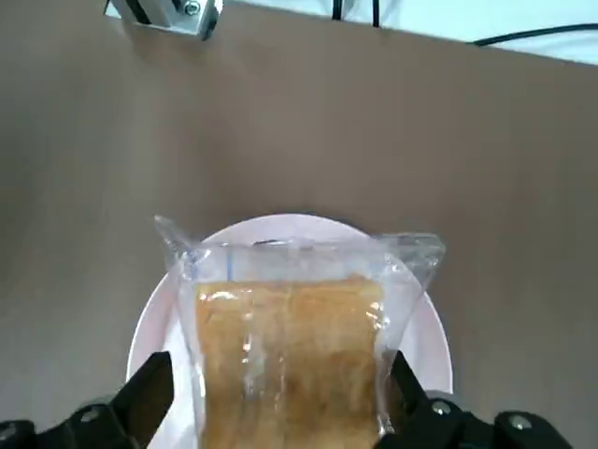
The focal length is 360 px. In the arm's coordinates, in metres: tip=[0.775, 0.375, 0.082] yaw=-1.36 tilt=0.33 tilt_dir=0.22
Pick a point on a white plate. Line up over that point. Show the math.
White plate: at (154, 317)
Going straight down, the gripper lands at: (280, 353)
Offset right in the image ≈ -0.080 m
Offset up in the image ≈ 0.014 m
Image right, in the arm's axes = (cos(yaw), sin(yaw)) = (cos(-1.36), sin(-1.36)) = (0.209, -0.978)
Image up, in the arm's axes = (-sin(yaw), cos(yaw)) = (0.978, 0.209)
Move = offset right × image right + offset up × image up = -0.080 × (0.209, -0.978) + 0.014 × (0.978, 0.209) = (-0.003, 0.081) m
Goal = tip + move = (0.775, 0.375) + (-0.003, 0.081) = (0.772, 0.456) m
Length of the move = √((-0.003)² + 0.081²) = 0.081 m
Lined up to begin with (within 0.02 m)? 0.081 ≥ 0.02, so no
